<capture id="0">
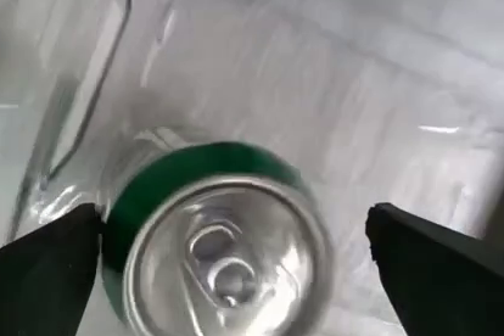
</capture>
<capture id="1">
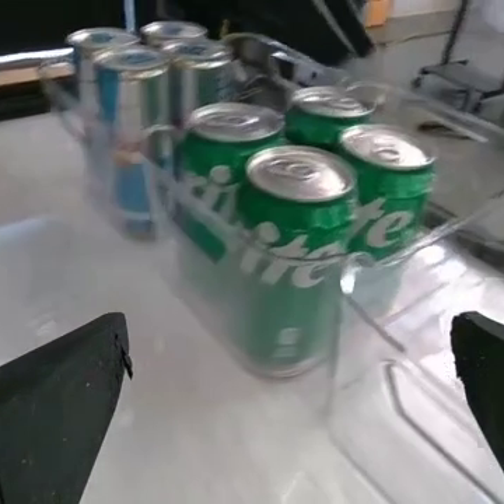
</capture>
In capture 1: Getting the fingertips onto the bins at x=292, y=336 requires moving 16 mm to the right, 85 mm down and 139 mm forward.
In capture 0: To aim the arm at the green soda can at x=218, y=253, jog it 5 mm to the left and 11 mm down.
